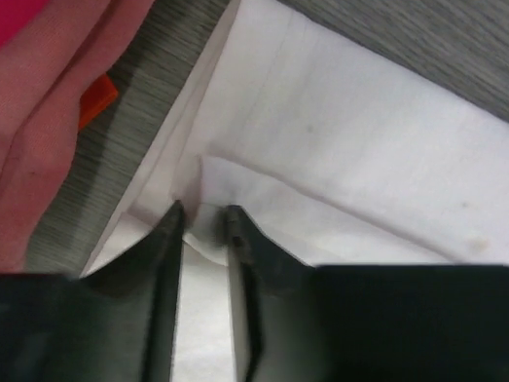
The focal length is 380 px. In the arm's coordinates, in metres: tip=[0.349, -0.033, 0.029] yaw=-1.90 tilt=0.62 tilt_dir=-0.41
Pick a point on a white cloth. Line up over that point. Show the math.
White cloth: pixel (411, 174)
Spot straight below the gripper: (207, 211)
Error right in the image ≈ 0.088 m
Error up in the image ≈ 0.010 m
Image right, in the arm's axes = (cos(yaw), sin(yaw)) = (cos(-1.90), sin(-1.90)) = (-0.323, -0.946)
Image up, in the arm's axes = (-sin(yaw), cos(yaw)) = (0.946, -0.323)
Move = error right * image right + error up * image up = 0.088 * (-0.323, -0.946) + 0.010 * (0.946, -0.323) = (-0.019, -0.086) m
Target = tip + move = (0.349, -0.033) + (-0.019, -0.086) = (0.330, -0.119) m
Length of the move = sqrt((-0.019)^2 + (-0.086)^2) = 0.088 m
Lined up already (within 0.02 m)? 0.088 >= 0.02, so no
